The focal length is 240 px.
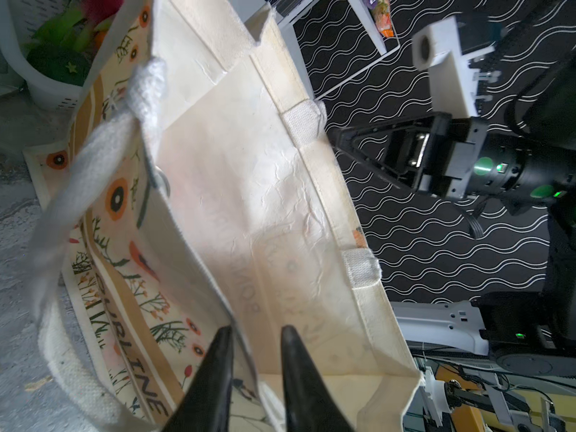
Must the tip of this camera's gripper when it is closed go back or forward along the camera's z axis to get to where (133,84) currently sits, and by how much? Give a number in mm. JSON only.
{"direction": "back", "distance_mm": 18}

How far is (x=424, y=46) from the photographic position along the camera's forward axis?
22.8 centimetres

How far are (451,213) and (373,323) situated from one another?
533 millimetres

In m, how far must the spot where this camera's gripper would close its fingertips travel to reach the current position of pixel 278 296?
0.20

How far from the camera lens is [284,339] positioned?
0.308 feet

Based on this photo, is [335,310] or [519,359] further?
[519,359]

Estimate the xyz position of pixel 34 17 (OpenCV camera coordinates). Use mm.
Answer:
(-333, -244, 265)

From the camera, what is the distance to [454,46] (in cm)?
21.3

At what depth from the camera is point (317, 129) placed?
241mm

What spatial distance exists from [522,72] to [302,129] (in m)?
0.58

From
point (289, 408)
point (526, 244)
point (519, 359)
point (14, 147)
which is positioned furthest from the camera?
point (526, 244)

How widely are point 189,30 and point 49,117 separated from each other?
0.888 feet

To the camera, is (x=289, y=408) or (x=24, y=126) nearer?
(x=289, y=408)

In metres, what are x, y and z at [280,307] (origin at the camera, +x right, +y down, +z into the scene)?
(-0.011, 0.100, 0.291)

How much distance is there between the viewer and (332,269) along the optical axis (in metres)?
0.28

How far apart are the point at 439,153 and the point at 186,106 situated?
21.9cm

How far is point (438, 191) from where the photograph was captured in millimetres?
228

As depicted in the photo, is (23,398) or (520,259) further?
(520,259)

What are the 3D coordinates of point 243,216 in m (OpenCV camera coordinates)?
(-0.057, 0.000, 0.296)

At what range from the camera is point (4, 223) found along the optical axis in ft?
0.72

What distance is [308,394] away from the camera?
0.07 meters

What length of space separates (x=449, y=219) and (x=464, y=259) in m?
0.10

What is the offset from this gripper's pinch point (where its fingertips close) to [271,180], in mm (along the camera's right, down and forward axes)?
(-8, -83, 170)

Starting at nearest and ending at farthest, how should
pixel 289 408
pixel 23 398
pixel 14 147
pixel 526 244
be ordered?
1. pixel 289 408
2. pixel 23 398
3. pixel 14 147
4. pixel 526 244

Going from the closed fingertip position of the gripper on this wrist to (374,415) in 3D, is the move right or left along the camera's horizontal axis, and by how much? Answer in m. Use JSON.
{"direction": "right", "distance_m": 0.078}

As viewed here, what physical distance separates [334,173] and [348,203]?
3.5 cm

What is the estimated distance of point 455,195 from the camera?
0.22m
